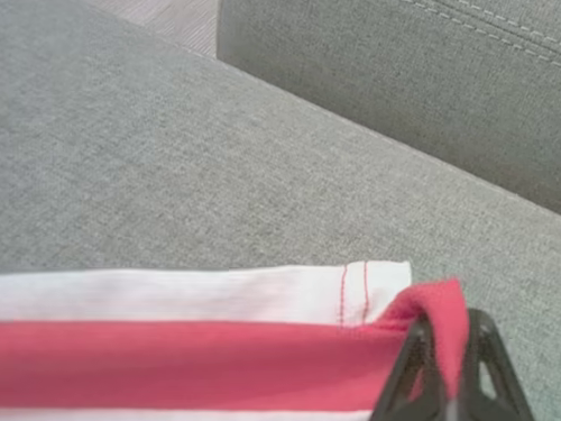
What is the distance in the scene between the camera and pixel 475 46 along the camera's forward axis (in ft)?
0.895

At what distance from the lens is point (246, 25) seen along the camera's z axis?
349mm

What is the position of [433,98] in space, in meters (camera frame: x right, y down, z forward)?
(0.080, -0.060, 0.294)

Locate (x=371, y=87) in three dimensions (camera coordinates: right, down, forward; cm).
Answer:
(5.0, -6.8, 31.3)

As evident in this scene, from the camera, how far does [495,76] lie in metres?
0.272

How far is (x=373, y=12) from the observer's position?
29.6cm

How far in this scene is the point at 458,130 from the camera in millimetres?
294

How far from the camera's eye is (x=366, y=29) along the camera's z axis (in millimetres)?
302

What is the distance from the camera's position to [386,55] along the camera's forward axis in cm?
30.0

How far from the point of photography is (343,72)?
0.319 m

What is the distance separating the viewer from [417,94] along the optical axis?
0.299 metres
